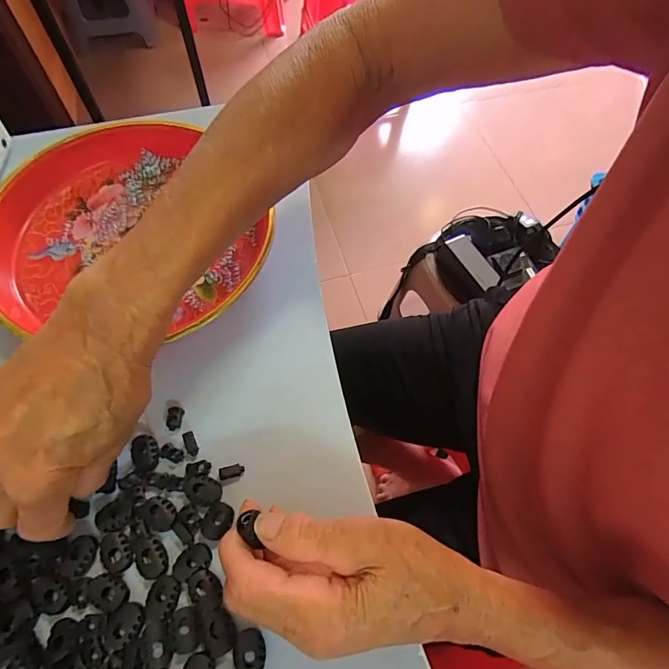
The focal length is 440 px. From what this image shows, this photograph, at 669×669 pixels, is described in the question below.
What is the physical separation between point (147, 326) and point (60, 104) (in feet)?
6.068

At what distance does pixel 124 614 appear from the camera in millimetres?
241

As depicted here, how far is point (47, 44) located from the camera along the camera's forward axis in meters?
1.484

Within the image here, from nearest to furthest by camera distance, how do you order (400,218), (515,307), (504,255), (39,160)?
(39,160)
(515,307)
(504,255)
(400,218)

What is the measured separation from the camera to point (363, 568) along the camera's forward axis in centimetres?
20.8

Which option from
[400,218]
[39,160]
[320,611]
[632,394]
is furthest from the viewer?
[400,218]

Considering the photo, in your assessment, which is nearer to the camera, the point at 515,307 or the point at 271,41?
the point at 515,307

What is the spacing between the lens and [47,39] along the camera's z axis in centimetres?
148.0

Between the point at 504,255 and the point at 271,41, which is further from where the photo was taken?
the point at 271,41

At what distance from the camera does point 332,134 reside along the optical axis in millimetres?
270

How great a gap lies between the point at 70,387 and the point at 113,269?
0.061 meters

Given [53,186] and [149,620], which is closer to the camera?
[149,620]

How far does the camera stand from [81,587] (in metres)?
0.246

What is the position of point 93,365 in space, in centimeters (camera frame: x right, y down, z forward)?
(-11.6, 1.5, 21.1)

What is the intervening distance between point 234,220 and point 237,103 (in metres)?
0.066

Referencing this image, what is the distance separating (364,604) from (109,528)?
0.158m

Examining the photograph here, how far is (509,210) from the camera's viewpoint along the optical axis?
1256 millimetres

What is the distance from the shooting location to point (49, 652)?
8.81 inches

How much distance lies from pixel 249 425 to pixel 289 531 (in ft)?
0.322

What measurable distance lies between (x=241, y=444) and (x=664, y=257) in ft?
0.836

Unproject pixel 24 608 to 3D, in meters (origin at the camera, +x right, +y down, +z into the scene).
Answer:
(-0.168, 0.149, 0.238)

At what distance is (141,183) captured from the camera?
0.377m

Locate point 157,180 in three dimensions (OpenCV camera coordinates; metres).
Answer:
(-0.154, -0.134, 0.381)
